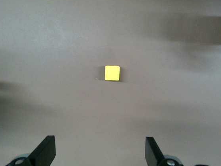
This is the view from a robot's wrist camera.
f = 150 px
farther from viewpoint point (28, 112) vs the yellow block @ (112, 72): point (28, 112)
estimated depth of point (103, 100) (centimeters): 59.5
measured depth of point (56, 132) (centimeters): 62.1
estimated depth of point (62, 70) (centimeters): 58.6
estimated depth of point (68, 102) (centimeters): 60.1
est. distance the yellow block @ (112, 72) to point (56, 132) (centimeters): 33.9
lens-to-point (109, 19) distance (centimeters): 55.4
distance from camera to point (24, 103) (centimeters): 61.0
